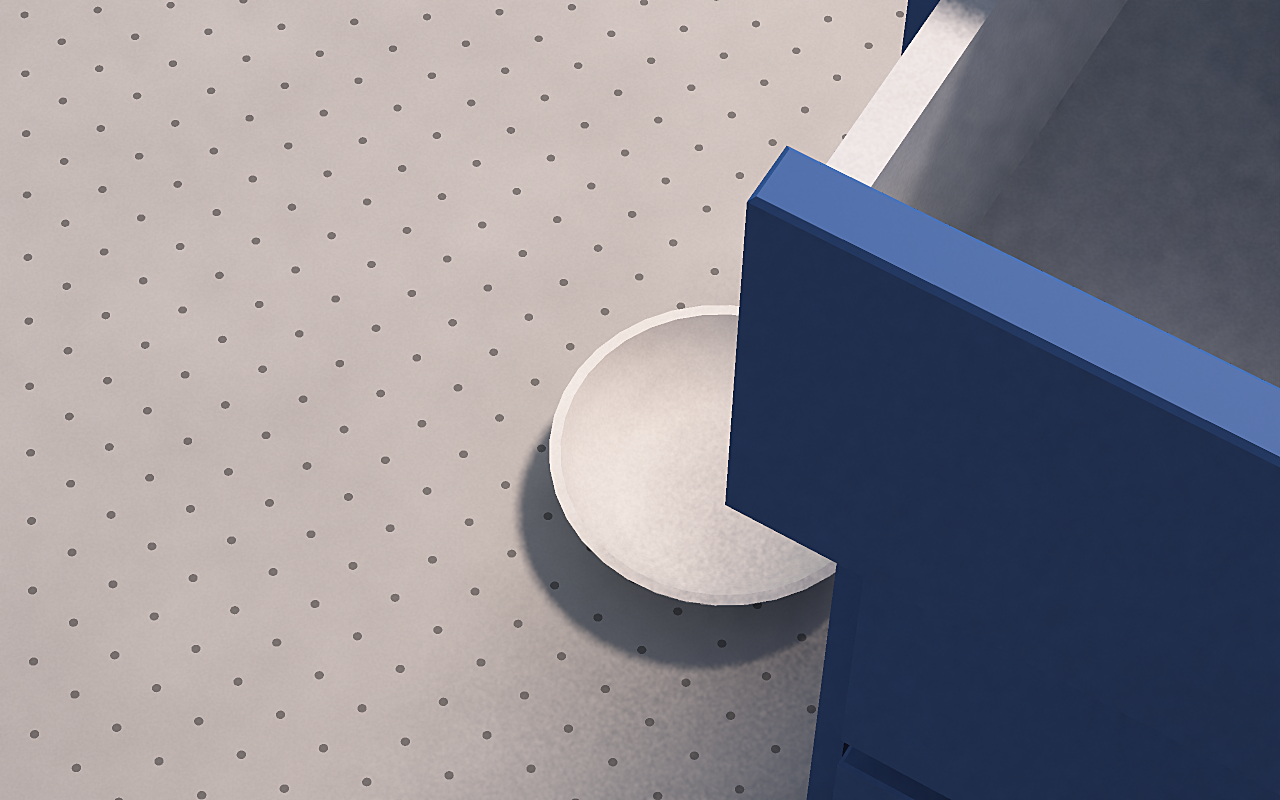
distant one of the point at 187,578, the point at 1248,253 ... the point at 187,578
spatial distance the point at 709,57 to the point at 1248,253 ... 43.4 centimeters
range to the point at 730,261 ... 104.2 centimeters
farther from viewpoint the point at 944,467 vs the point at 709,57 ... the point at 709,57
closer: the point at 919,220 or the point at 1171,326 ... the point at 919,220
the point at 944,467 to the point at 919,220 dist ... 4.9 centimeters
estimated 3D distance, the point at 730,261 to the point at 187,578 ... 17.7 centimeters
